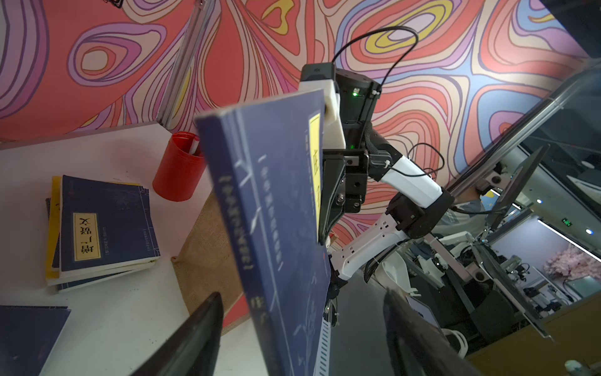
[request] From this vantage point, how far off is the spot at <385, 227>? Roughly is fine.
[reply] around 0.51 m
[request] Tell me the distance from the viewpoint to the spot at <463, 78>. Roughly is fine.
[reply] around 0.64 m
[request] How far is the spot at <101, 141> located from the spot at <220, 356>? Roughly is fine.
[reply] around 0.61 m
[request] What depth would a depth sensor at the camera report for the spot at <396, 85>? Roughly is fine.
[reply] around 0.67 m
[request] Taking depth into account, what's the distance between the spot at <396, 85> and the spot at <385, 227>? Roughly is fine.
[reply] around 0.43 m
